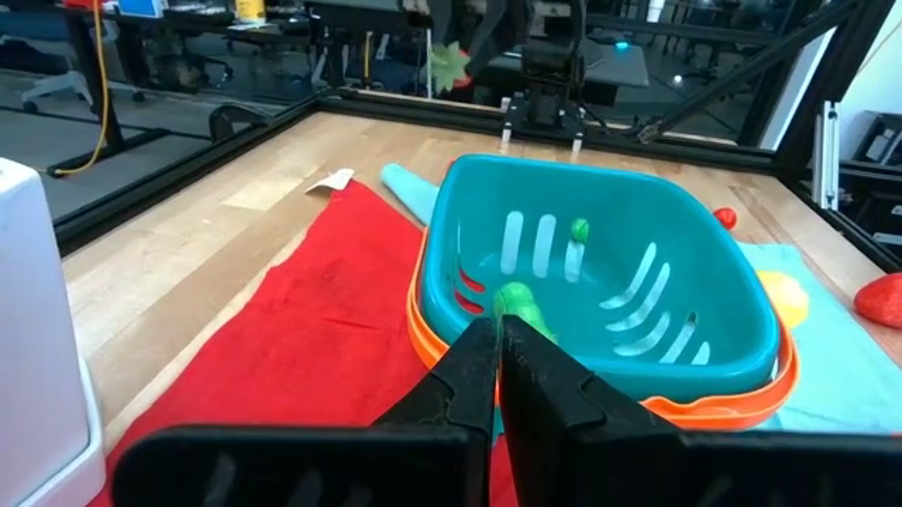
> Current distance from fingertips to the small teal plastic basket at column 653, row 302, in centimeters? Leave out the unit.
24
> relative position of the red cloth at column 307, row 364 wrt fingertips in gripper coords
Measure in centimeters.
left 10; down 9; forward 13
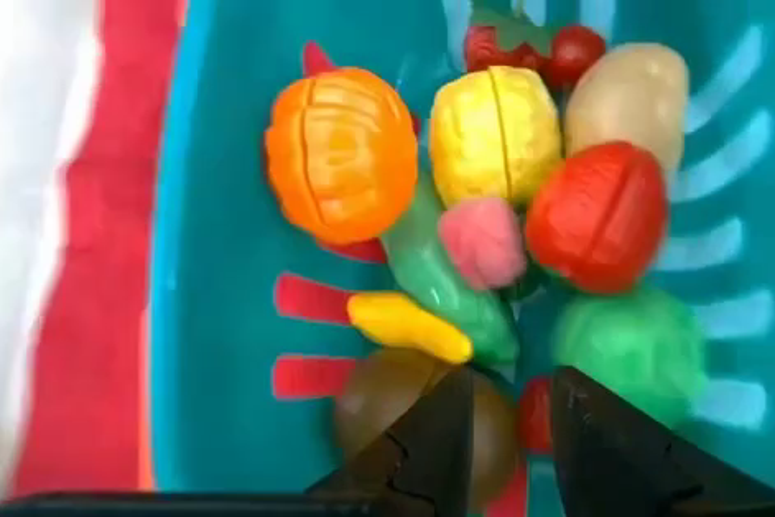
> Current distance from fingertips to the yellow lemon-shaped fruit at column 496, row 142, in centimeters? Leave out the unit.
10
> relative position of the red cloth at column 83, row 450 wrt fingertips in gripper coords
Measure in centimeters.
left 17; down 8; forward 9
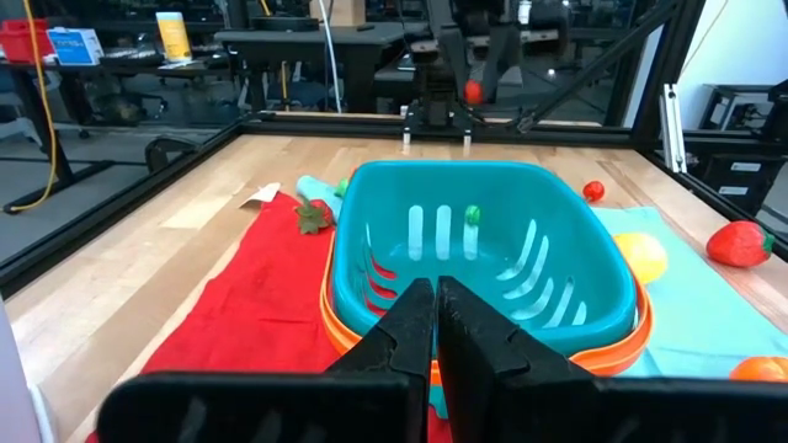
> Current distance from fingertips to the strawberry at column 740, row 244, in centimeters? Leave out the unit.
40
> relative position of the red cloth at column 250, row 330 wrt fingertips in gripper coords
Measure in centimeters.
left 12; down 12; forward 15
